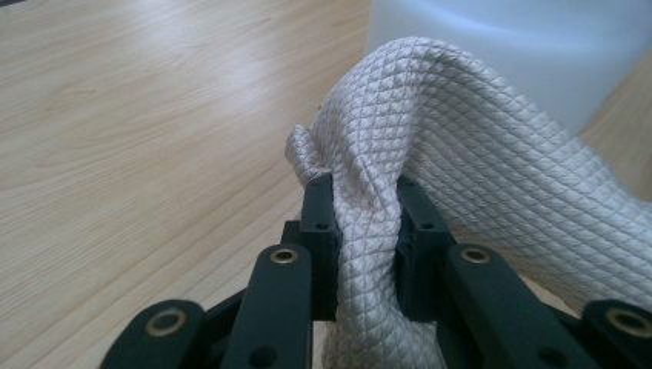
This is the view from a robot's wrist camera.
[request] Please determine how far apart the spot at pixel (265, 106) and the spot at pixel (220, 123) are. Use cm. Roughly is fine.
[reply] 3
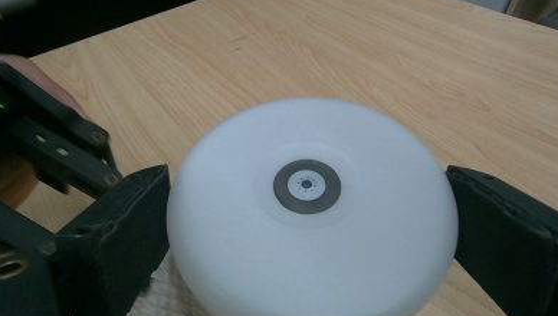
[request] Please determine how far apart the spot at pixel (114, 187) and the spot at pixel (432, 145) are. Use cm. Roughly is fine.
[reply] 24
